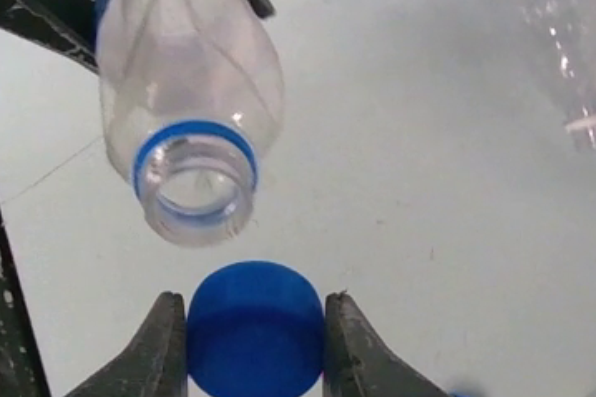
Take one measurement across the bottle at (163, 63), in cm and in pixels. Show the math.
Physical size ≈ 5.2 cm
Edge pixels: (99, 66), (276, 58)
Size in pixels = √((276 − 99)² + (66 − 58)²) = 177 px
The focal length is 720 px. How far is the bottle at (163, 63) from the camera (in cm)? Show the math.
Depth = focal length × physical size ÷ size in pixels = 720 × 5.2 ÷ 177 = 21.2 cm
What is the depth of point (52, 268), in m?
0.430
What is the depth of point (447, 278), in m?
0.441
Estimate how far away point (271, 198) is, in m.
0.447
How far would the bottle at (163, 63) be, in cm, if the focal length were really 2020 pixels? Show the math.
Depth = focal length × physical size ÷ size in pixels = 2020 × 5.2 ÷ 177 = 59.3 cm
